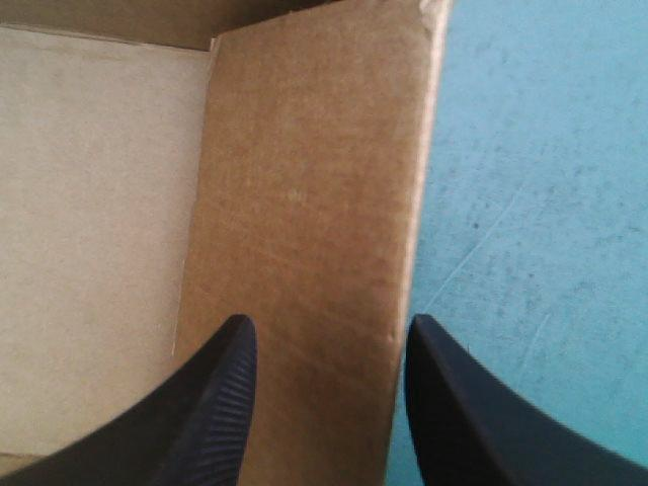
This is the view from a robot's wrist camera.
the spot at (424, 403)/the spot at (26, 321) closer to camera: The spot at (424, 403).
sensor-to-spot at (636, 237) distance: 209 millimetres.
the spot at (85, 135) depth estimate: 204 millimetres.
range to the spot at (604, 323): 211 millimetres.
the spot at (482, 373) camera range: 91 millimetres.
distance camera to the spot at (476, 465): 72 millimetres.
spatial distance the spot at (26, 321) to the spot at (604, 323): 240 millimetres.
